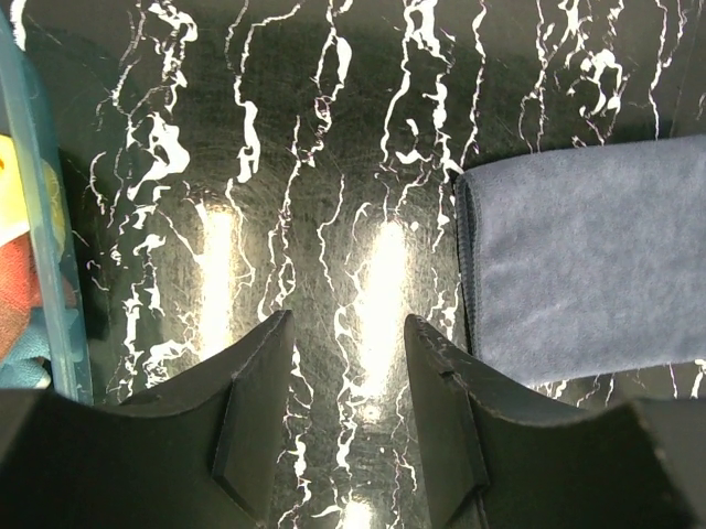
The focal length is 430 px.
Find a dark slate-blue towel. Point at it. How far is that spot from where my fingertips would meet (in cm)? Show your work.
Where the fingertips would meet: at (349, 324), depth ≈ 14.9 cm
Dark slate-blue towel: at (581, 241), depth ≈ 31.9 cm
Ahead = object depth − fingertip depth = 31.9 − 14.9 = 17.0 cm
Right of the fingertips ≈ 17.1 cm
Down from the fingertips ≈ -3.9 cm
Straight-line distance = √(ahead² + right² + down²) = √(17.0² + 17.1² + (-3.9)²) = 24.4 cm
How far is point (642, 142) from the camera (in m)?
0.309
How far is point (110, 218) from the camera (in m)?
0.285
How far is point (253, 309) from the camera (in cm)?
30.5
